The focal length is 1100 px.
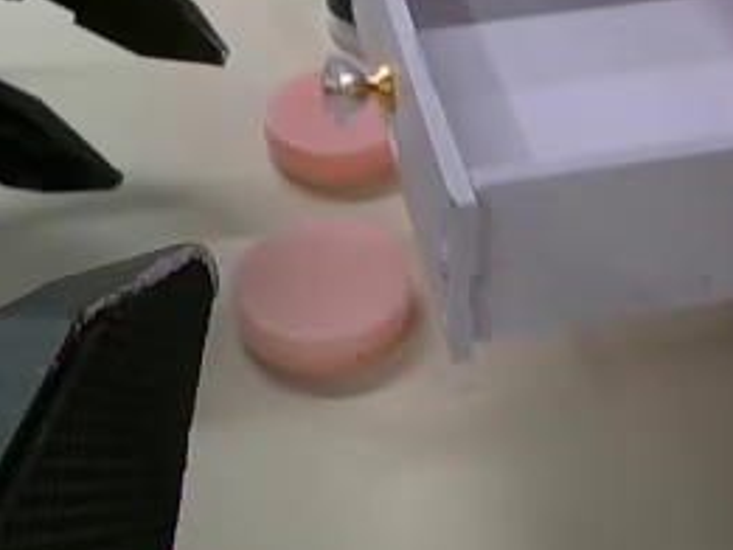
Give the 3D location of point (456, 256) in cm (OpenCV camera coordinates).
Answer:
(1.9, -0.4, 22.6)

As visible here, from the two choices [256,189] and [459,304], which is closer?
[459,304]

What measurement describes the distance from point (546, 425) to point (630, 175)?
4.26 inches

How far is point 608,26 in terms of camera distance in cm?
32.0

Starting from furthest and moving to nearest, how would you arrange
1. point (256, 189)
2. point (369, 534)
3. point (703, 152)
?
1. point (256, 189)
2. point (369, 534)
3. point (703, 152)

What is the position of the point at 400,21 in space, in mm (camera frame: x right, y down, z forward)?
(8, -60, 257)

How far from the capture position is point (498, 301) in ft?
0.78

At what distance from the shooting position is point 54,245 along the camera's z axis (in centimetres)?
37.2

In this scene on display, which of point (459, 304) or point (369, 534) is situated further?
point (369, 534)

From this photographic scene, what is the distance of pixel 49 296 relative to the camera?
0.265 feet

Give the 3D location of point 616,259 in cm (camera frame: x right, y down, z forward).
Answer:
(5.5, -0.3, 23.7)

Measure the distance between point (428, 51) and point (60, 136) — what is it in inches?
4.08

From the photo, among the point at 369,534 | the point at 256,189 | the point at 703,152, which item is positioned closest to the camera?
the point at 703,152

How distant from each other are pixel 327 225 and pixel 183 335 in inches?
10.49

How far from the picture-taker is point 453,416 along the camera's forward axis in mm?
314

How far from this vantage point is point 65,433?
0.233ft

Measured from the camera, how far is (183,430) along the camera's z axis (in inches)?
3.72

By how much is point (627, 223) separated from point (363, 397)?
0.12 metres

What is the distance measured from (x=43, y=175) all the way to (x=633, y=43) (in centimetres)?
16.9

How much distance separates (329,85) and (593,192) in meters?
0.08

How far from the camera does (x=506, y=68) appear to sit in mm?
306

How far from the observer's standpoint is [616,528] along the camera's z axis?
284 millimetres

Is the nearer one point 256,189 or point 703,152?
point 703,152
